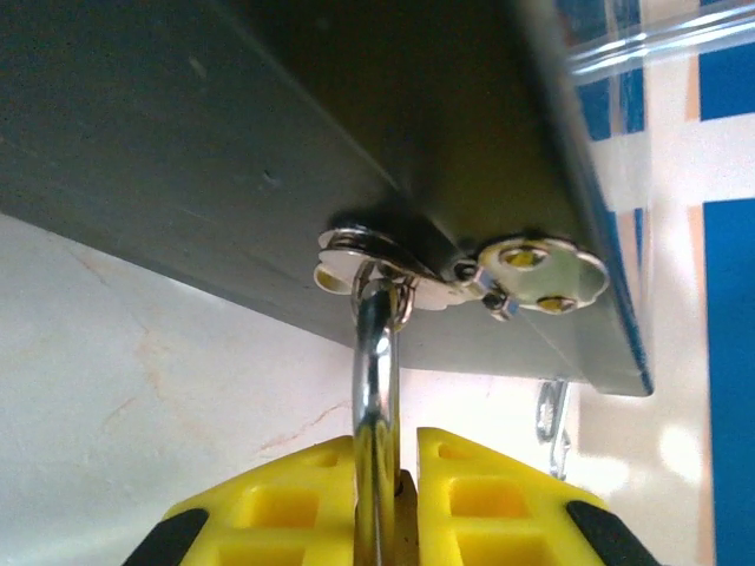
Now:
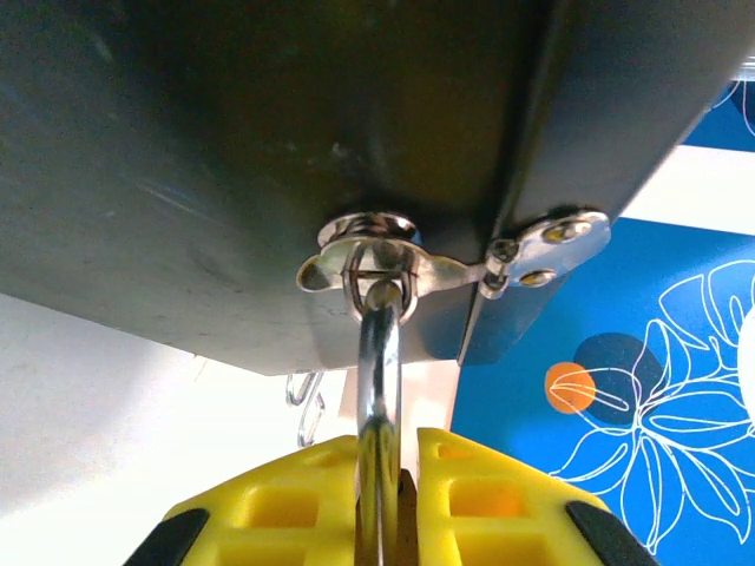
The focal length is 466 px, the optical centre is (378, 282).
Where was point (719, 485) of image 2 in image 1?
out of view
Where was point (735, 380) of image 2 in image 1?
out of view
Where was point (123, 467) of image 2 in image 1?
hidden
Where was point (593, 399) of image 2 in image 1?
out of view
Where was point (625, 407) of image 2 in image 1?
out of view
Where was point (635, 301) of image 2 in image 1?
out of view
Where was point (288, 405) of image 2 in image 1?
[540, 442]
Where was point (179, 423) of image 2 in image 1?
hidden
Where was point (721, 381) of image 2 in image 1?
out of view
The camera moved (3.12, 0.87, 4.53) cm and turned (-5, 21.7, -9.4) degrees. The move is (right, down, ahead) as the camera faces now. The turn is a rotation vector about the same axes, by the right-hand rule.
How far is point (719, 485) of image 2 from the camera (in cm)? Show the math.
Same point in image 1: out of view, so can't triangulate
Depth ≈ 52.1 cm
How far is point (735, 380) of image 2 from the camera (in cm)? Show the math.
Same point in image 1: out of view, so can't triangulate
Depth ≈ 54.2 cm
